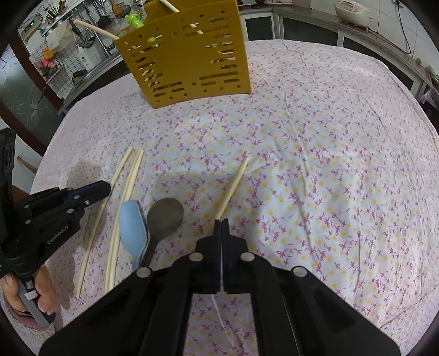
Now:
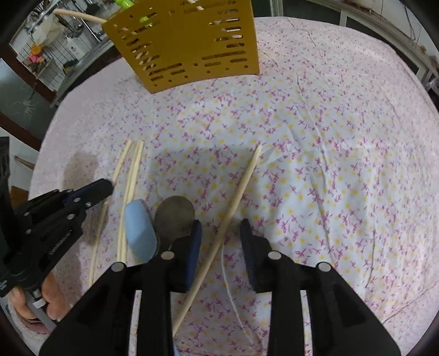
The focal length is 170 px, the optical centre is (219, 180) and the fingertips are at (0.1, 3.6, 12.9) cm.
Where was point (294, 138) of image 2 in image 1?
[277, 148]
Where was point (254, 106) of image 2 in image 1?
[243, 121]
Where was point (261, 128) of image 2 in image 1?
[247, 140]
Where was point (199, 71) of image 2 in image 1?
[197, 90]
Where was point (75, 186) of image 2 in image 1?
[76, 186]
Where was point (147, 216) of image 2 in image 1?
[140, 215]
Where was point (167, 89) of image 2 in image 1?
[168, 105]
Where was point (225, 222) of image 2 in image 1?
[211, 222]
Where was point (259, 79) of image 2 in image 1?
[250, 97]
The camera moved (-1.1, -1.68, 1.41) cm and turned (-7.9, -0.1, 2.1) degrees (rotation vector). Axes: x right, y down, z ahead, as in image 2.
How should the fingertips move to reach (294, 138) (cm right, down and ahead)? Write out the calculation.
Match in image 1: (277, 148)
Lens distortion: too large to triangulate
Depth ≈ 13.5 cm
Right of the camera ≈ 6.6 cm
Down from the camera ≈ -3.6 cm
Offset = (right, down, depth) - fingertips = (6.6, -3.6, 13.5) - (0.1, 3.6, 12.9) = (6.5, -7.2, 0.6) cm
Would closing now pinch that exact spot? no
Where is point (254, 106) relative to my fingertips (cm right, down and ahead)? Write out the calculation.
Match in image 1: (243, 121)
Lens distortion: too large to triangulate
Depth ≈ 15.4 cm
Right of the camera ≈ 3.4 cm
Down from the camera ≈ -7.3 cm
Offset = (right, down, depth) - fingertips = (3.4, -7.3, 15.4) - (0.1, 3.6, 12.9) = (3.3, -10.9, 2.5) cm
Would closing now pinch that exact spot? no
